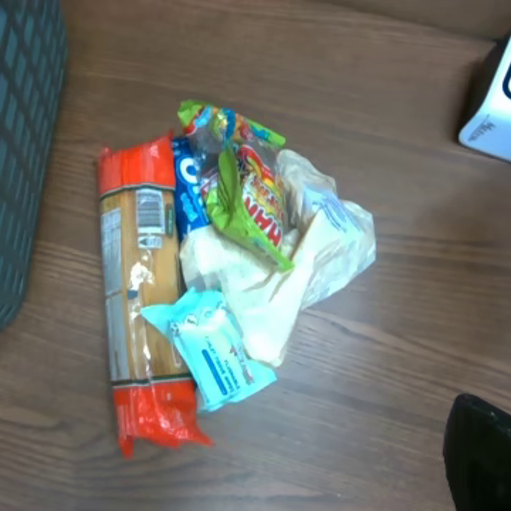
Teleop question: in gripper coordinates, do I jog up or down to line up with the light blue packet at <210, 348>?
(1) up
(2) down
(2) down
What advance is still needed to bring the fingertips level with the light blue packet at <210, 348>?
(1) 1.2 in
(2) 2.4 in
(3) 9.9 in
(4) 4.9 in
(3) 9.9 in
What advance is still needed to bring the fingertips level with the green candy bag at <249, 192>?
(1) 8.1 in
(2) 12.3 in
(2) 12.3 in
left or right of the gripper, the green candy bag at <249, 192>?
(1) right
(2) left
(1) right
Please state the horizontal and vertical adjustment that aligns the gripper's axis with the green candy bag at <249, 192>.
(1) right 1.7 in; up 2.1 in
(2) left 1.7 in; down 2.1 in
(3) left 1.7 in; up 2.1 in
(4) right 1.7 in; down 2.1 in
(4) right 1.7 in; down 2.1 in
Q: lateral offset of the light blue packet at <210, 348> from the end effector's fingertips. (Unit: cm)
right 1.2 cm
